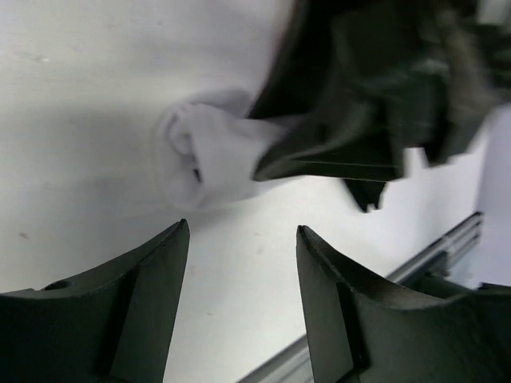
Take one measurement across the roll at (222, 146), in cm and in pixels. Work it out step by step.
Actual size ≈ 7.9 cm
Edge pixels: (154, 169), (291, 125)
Size in pixels = √((291 − 154)² + (169 − 125)²) = 144 px
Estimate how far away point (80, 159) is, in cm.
14.7
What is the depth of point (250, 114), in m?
0.169
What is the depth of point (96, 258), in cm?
16.2
